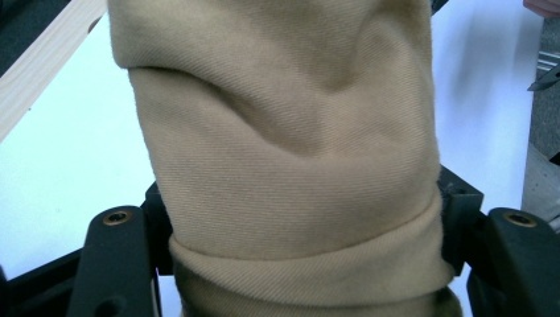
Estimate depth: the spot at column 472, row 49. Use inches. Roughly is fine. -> Somewhere near 12 inches.
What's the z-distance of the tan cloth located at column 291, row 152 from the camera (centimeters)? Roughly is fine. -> Roughly 6 centimeters.
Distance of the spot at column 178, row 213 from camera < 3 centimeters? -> No.
